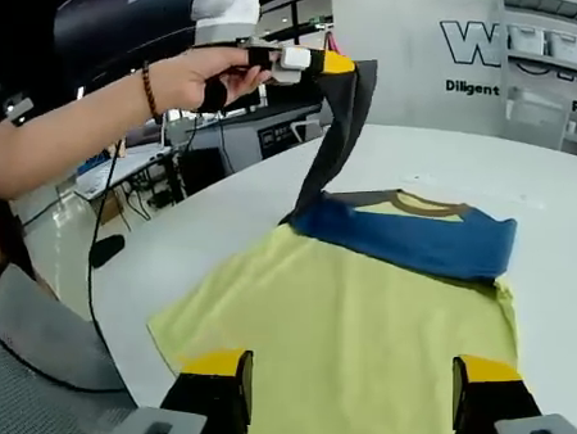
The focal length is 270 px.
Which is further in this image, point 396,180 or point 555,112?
point 555,112

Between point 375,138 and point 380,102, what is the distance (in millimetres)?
1976

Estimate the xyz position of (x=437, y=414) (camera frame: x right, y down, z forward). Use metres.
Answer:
(0.098, 0.141, 0.132)

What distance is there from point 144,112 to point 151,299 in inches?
9.30

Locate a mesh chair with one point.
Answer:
[23,399]

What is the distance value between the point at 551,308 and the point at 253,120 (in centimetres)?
234.4

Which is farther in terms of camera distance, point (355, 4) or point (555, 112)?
point (355, 4)

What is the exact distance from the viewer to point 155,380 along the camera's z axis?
0.687 ft

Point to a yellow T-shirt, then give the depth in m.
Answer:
(344, 348), 0.209 m

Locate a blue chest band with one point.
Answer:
(414, 239)

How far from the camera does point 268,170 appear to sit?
72.3cm

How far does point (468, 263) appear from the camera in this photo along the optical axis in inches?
9.74

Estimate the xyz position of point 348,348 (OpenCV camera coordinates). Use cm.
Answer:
(4.7, 11.3, 20.8)

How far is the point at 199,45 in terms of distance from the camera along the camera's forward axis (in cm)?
22.4

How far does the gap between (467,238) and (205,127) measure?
2.691 meters

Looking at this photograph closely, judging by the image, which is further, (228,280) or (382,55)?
(382,55)

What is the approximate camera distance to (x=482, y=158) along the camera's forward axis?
1.872ft

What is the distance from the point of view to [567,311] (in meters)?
0.150

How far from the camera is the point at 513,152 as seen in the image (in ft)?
1.969

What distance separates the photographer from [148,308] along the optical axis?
309 mm

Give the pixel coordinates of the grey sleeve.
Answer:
(334, 149)
